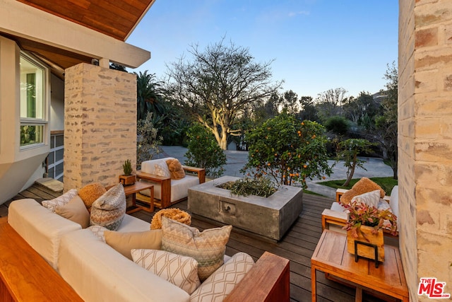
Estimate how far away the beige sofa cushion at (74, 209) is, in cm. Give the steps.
Endpoints: (69, 200), (85, 228)
True span ≈ 29.0 cm
Span in pixels = √((85 − 69)² + (228 − 200)²) = 32 px
Focal length ≈ 210 px
Depth = focal length × true span ÷ span in pixels = 210 × 29.0 ÷ 32 = 190.3 cm
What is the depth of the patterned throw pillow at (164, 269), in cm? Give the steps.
Endpoints: (132, 250), (197, 287)
True span ≈ 41.0 cm
Span in pixels = √((197 − 132)² + (287 − 250)²) = 75 px
Depth = focal length × true span ÷ span in pixels = 210 × 41.0 ÷ 75 = 114.8 cm
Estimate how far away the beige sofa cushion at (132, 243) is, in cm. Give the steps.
Endpoints: (105, 241), (161, 240)
True span ≈ 36.4 cm
Span in pixels = √((161 − 105)² + (241 − 240)²) = 56 px
Depth = focal length × true span ÷ span in pixels = 210 × 36.4 ÷ 56 = 136.5 cm
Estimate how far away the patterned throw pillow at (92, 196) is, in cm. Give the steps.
Endpoints: (104, 186), (85, 206)
True span ≈ 28.2 cm
Span in pixels = √((104 − 85)² + (206 − 186)²) = 28 px
Depth = focal length × true span ÷ span in pixels = 210 × 28.2 ÷ 28 = 211.5 cm
